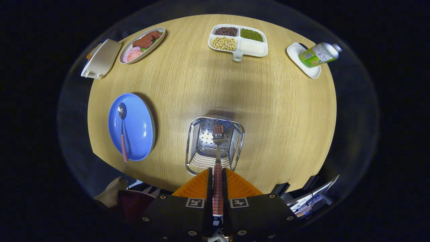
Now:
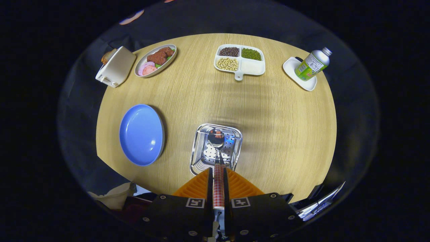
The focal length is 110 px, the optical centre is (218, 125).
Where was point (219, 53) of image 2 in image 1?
[215, 32]
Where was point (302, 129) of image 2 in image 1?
[303, 118]
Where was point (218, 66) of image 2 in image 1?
[213, 45]
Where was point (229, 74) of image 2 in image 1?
[227, 54]
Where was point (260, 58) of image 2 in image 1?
[261, 39]
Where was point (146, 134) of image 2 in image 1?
[135, 125]
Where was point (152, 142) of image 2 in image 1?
[143, 133]
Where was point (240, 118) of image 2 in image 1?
[239, 103]
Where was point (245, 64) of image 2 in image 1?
[245, 44]
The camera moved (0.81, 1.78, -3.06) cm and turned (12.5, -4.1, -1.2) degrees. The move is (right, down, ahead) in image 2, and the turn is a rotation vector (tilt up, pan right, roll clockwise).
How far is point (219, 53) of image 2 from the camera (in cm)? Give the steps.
Same point in image 1: (215, 32)
Lens distortion: too large to triangulate
Depth by eye ≈ 28.3 cm
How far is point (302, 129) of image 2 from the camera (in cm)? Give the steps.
Same point in image 1: (303, 118)
Lens distortion: too large to triangulate
Depth by eye ≈ 24.1 cm
